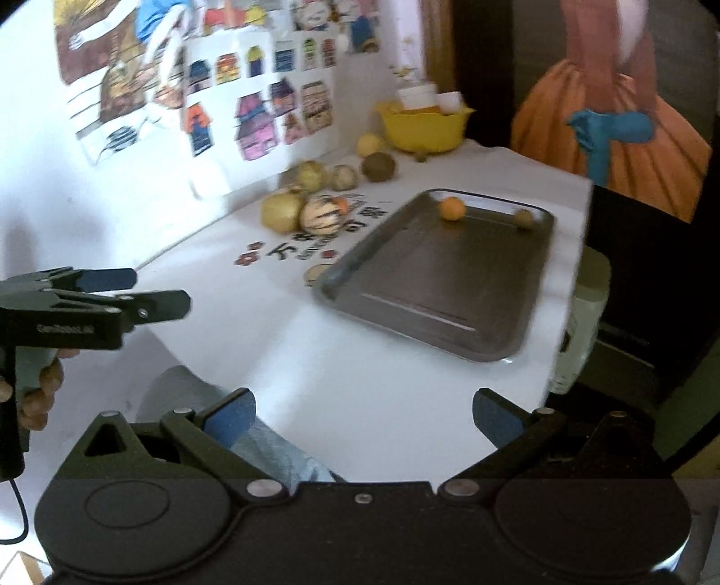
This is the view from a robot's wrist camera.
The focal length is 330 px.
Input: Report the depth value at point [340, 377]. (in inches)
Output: I'd say 10 inches.
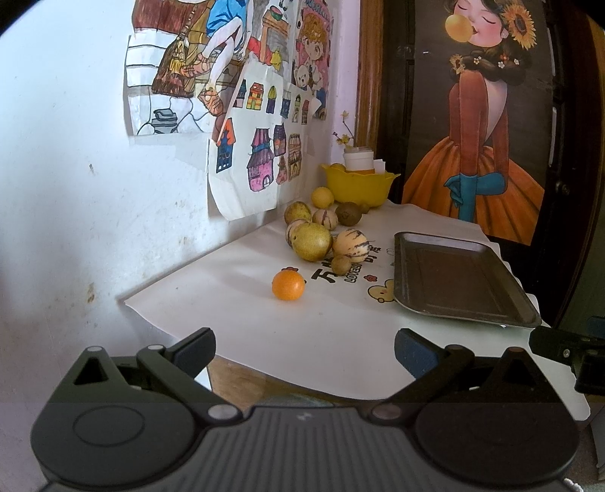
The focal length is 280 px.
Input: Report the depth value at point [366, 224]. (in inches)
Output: I'd say 24 inches.
